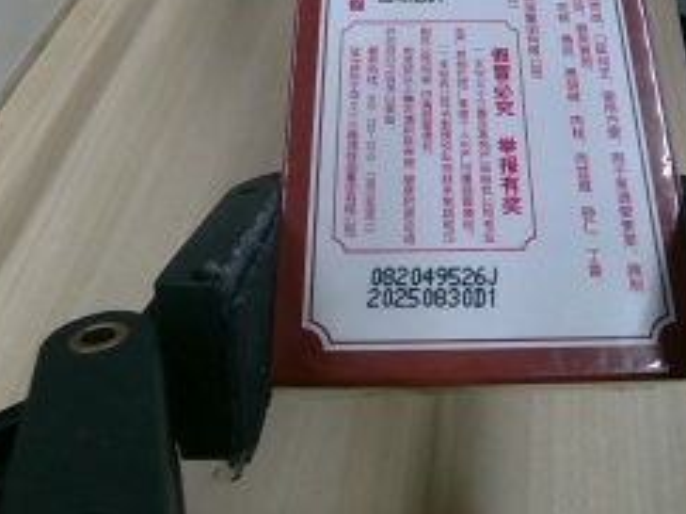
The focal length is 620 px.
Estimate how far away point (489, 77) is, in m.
0.093
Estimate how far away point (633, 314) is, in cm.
8.1
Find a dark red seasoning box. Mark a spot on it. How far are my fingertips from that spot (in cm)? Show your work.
Where the fingertips would meet: at (476, 219), depth ≈ 11.4 cm
Dark red seasoning box: at (484, 266), depth ≈ 8.4 cm
Forward = object depth - fingertip depth = 8.4 - 11.4 = -3.0 cm
Right of the fingertips ≈ -0.1 cm
Down from the fingertips ≈ 0.5 cm
Straight-line distance = √(forward² + right² + down²) = √((-3.0)² + (-0.1)² + 0.5²) = 3.0 cm
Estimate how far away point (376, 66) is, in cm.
9.4
